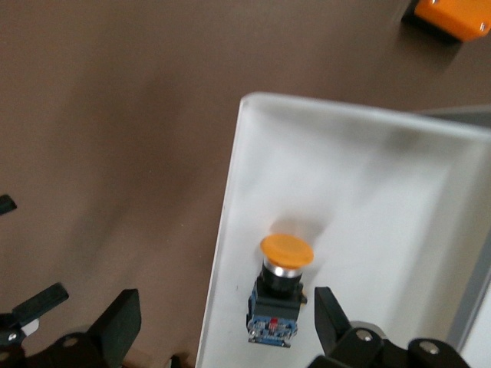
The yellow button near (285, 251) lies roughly 2.6 inches from the fingertips.
